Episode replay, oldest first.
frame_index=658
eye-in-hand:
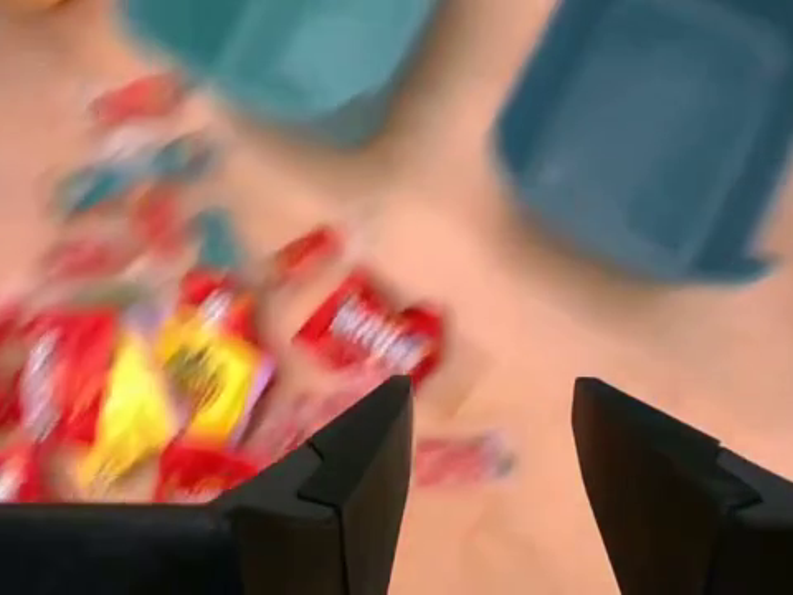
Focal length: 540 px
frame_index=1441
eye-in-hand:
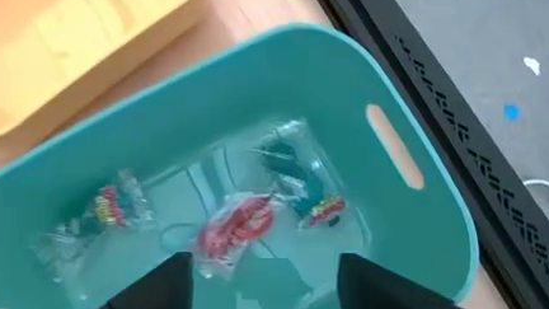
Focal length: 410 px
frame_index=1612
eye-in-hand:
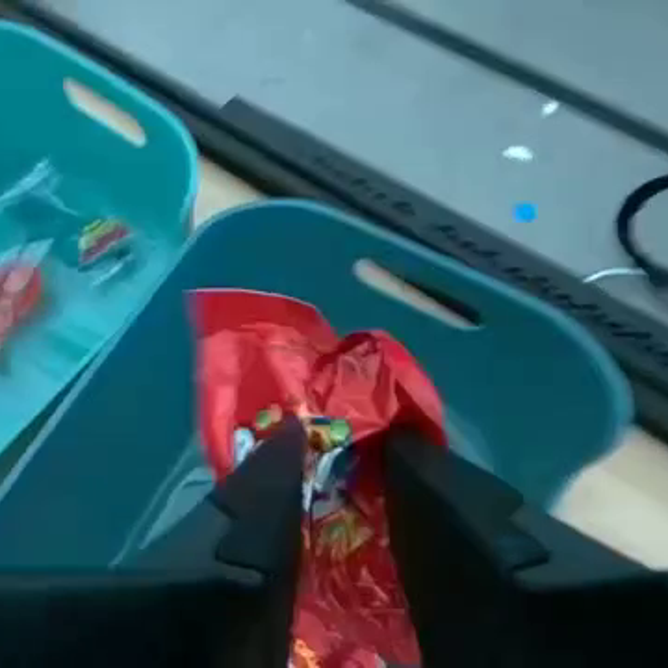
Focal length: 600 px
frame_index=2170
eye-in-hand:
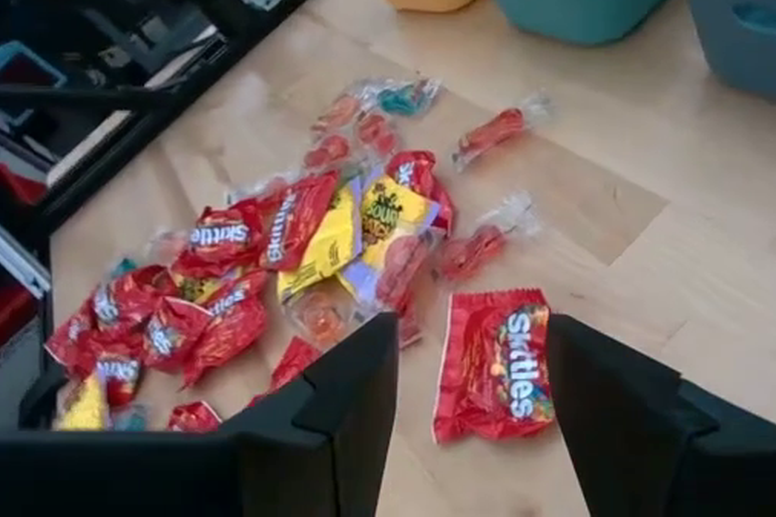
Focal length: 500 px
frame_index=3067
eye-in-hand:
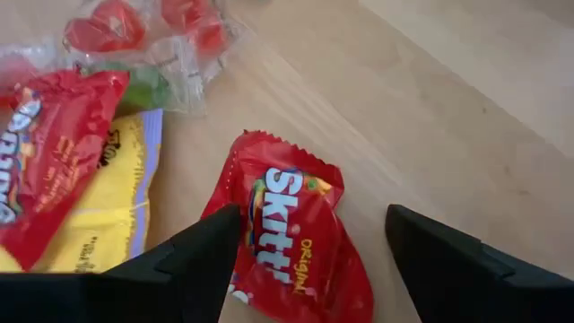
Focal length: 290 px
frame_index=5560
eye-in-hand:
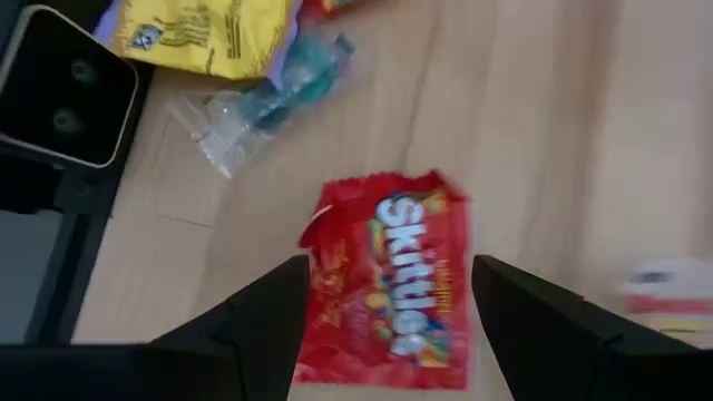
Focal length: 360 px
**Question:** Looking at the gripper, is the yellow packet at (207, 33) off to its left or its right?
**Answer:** left

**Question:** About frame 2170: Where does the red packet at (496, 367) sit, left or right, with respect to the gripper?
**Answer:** right

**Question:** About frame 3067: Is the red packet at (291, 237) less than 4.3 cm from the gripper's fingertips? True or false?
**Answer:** True

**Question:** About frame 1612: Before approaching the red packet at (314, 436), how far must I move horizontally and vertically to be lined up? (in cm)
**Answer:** left: 0.6, up: 0.4

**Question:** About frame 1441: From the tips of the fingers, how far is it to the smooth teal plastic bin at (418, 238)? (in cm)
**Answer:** 12.3

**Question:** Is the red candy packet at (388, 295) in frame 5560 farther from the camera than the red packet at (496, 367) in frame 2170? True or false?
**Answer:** False

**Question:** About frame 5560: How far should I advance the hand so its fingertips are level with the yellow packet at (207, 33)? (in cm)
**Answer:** 4.4

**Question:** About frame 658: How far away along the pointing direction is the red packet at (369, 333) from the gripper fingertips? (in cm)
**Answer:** 18.5

